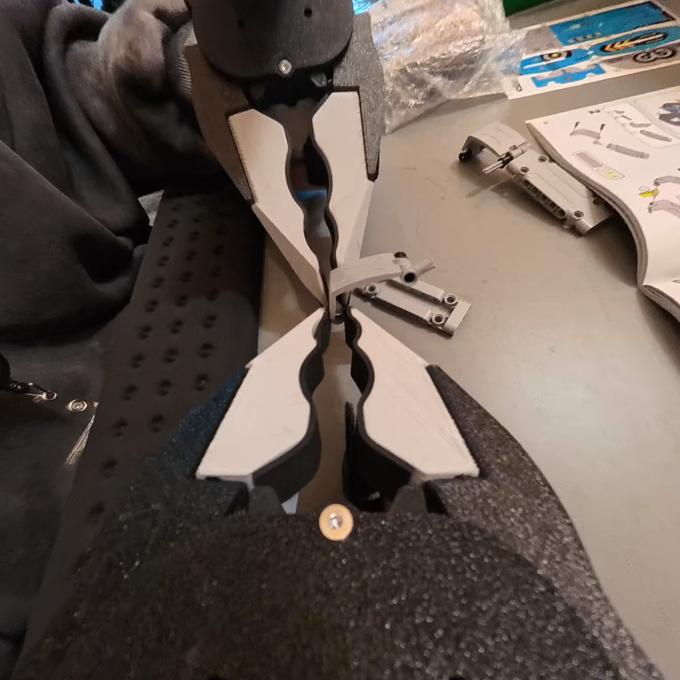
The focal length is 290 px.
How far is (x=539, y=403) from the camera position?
5.90 inches

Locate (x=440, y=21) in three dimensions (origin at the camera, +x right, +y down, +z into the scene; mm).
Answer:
(89, -283, 253)

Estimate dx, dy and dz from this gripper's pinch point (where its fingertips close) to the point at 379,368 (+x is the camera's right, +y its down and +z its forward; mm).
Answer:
(14, 24, -58)

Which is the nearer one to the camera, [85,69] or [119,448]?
[119,448]

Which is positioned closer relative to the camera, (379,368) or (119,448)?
(379,368)

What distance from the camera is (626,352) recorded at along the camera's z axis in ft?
0.501

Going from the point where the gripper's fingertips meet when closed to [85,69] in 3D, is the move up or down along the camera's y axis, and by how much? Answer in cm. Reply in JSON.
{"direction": "up", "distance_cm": 19.8}

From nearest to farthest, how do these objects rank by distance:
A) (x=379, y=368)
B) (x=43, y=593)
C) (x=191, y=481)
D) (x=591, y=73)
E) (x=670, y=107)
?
(x=191, y=481) → (x=379, y=368) → (x=43, y=593) → (x=670, y=107) → (x=591, y=73)

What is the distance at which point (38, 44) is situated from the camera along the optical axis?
22.2 cm

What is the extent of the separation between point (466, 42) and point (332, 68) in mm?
196

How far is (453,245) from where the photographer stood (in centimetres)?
20.6

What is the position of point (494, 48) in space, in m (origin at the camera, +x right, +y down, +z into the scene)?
(0.134, -0.252, 0.247)

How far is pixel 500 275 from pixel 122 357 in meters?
0.255

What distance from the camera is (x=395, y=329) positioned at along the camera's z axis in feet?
0.606

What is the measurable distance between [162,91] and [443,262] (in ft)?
0.789

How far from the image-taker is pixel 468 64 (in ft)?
0.828

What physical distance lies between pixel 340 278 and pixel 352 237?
2.8cm

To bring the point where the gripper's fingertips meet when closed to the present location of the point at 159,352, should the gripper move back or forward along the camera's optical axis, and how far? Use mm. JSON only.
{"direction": "forward", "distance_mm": 33}

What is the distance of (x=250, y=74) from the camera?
0.130 meters

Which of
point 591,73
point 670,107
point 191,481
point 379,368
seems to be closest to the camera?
point 191,481

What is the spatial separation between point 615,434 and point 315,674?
6.65 inches

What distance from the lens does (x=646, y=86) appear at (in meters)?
0.240

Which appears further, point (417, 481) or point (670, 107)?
point (670, 107)

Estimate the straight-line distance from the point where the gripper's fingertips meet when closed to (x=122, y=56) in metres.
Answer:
0.238

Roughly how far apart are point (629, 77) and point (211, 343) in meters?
0.412

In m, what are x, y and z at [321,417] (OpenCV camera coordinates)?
(-0.011, 0.045, 0.168)

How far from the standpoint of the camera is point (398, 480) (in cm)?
6.7
